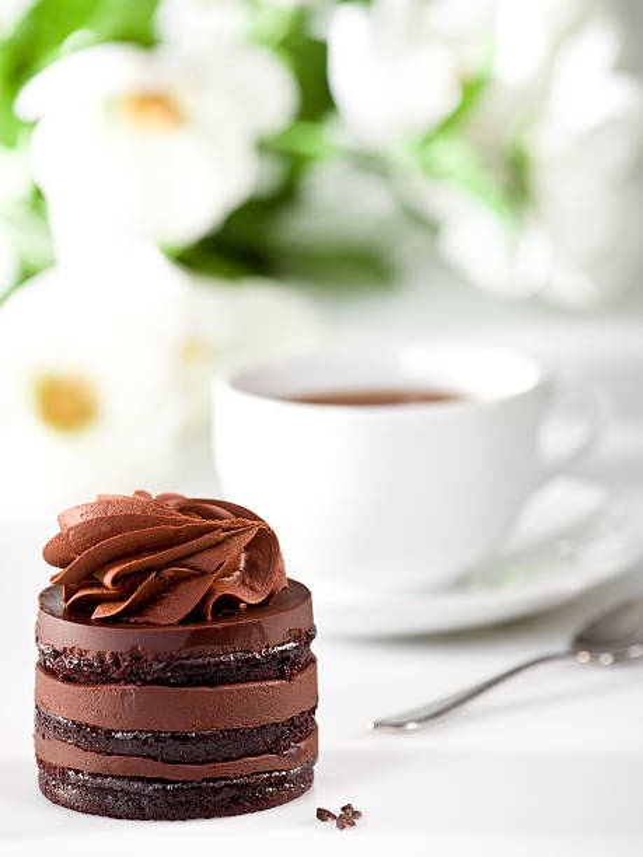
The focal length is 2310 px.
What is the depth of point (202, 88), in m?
0.754
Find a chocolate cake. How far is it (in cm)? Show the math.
Location: (173, 663)
Endpoints: (144, 492), (192, 817)
Size in pixels = √((192 − 144)² + (817 − 492)²) = 329 px
True size ≈ 7.7 cm
Distance from the camera = focal length × true size ÷ size in pixels = 2310 × 7.7 ÷ 329 = 54.1 cm
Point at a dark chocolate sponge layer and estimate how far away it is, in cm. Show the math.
Location: (180, 741)
Endpoints: (37, 733), (306, 735)
Size in pixels = √((306 − 37)² + (735 − 733)²) = 269 px
True size ≈ 6.3 cm
Distance from the camera = focal length × true size ÷ size in pixels = 2310 × 6.3 ÷ 269 = 54.1 cm
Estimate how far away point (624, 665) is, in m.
0.644
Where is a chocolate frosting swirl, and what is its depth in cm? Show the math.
Location: (163, 559)
Endpoints: (42, 553), (283, 565)
Size in pixels = √((283 − 42)² + (565 − 553)²) = 241 px
True size ≈ 5.7 cm
Distance from the camera = focal length × true size ÷ size in pixels = 2310 × 5.7 ÷ 241 = 54.6 cm
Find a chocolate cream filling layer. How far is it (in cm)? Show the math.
Location: (178, 703)
Endpoints: (38, 703), (315, 700)
Size in pixels = √((315 − 38)² + (703 − 700)²) = 277 px
True size ≈ 6.5 cm
Distance from the camera = focal length × true size ÷ size in pixels = 2310 × 6.5 ÷ 277 = 54.2 cm
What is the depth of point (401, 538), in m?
0.674
